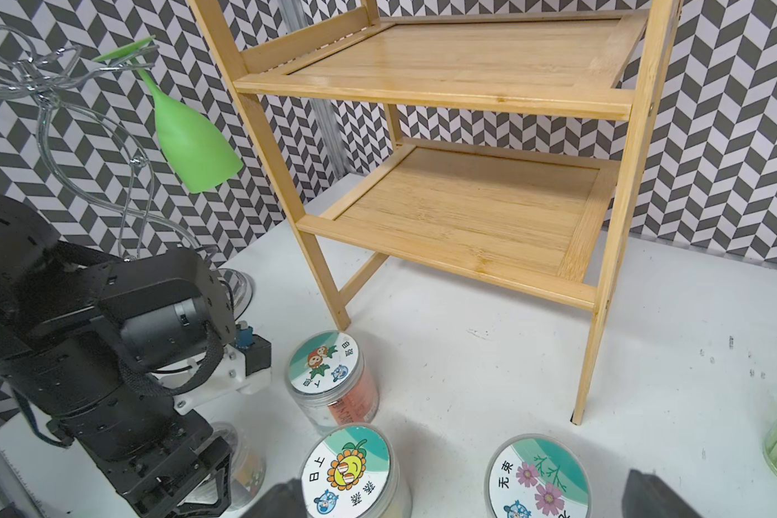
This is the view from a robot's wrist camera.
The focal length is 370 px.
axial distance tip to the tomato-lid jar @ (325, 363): 9.7 inches.
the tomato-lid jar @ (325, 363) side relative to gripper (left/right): Left.
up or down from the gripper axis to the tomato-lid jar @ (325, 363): Down.
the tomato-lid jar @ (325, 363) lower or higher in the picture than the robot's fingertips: Higher.
